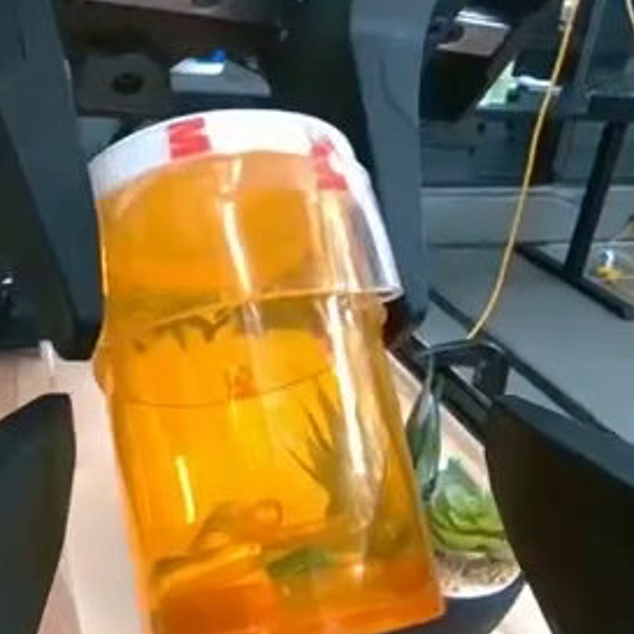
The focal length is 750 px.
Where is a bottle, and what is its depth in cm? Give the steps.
Position in the image: (263, 386)
Endpoints: (108, 406), (390, 359)
Span in the image = sqrt((390 - 108)**2 + (406 - 359)**2) = 286 px
Real span ~ 3.8 cm
Depth = focal length * real span / span in the image = 750 * 3.8 / 286 = 10.0 cm
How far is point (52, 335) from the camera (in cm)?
10.1
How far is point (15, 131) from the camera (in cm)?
10.1
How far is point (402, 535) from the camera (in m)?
0.092
